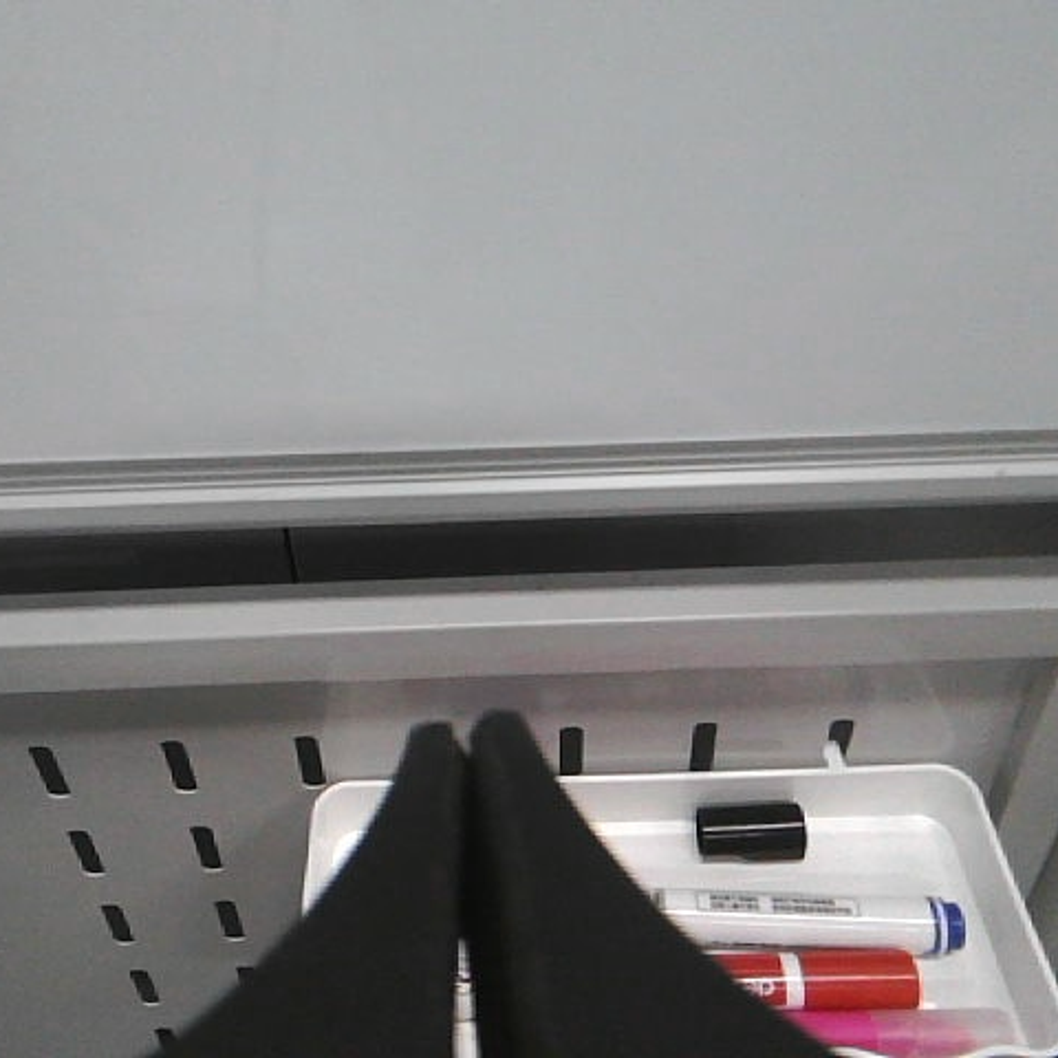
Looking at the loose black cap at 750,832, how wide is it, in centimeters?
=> 1.9 centimeters
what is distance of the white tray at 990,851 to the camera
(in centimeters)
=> 30.8 centimeters
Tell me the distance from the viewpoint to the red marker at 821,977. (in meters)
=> 0.284 meters
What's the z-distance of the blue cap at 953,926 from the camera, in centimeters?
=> 29.9 centimeters
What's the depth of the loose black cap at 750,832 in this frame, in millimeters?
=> 319 millimeters
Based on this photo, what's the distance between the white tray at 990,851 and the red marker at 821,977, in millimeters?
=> 66 millimeters
